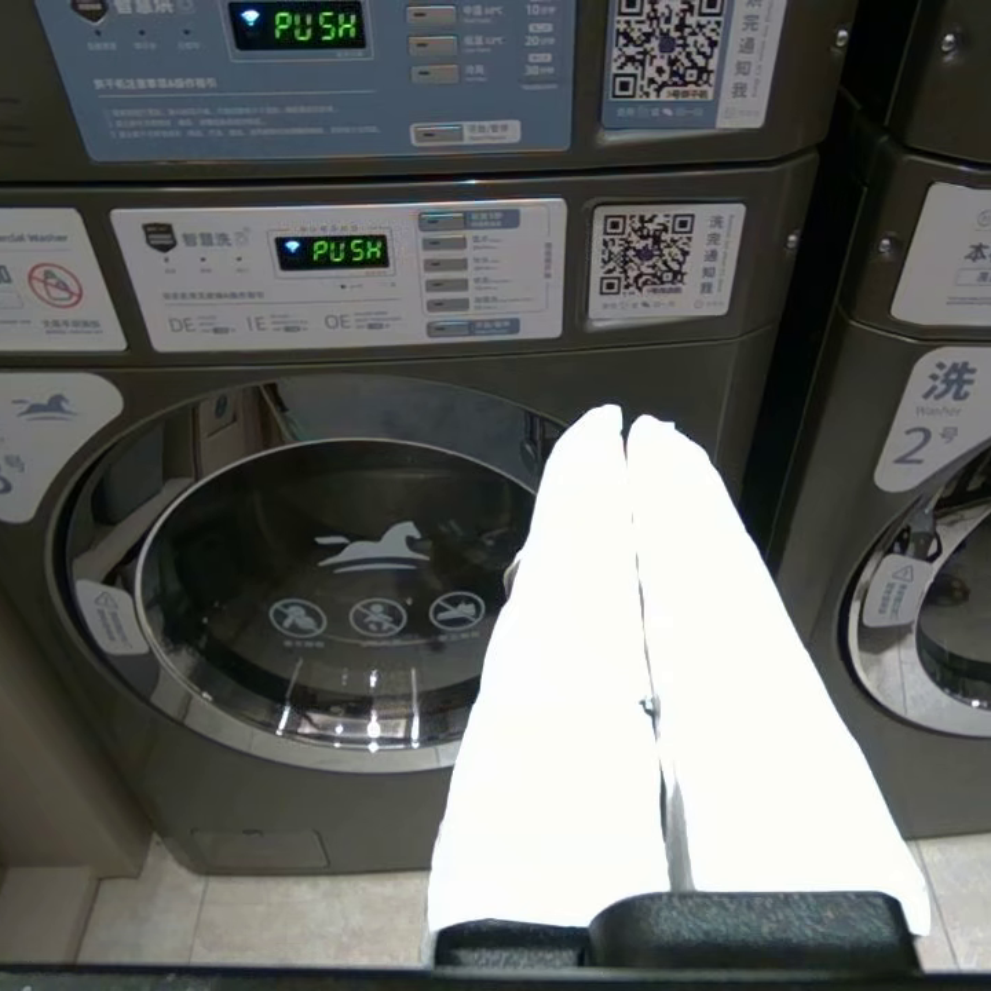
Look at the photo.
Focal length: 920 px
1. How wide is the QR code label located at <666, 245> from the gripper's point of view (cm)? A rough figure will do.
10cm
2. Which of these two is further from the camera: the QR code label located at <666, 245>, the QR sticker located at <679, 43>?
the QR code label
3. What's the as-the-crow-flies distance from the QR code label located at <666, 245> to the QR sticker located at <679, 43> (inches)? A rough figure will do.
5in
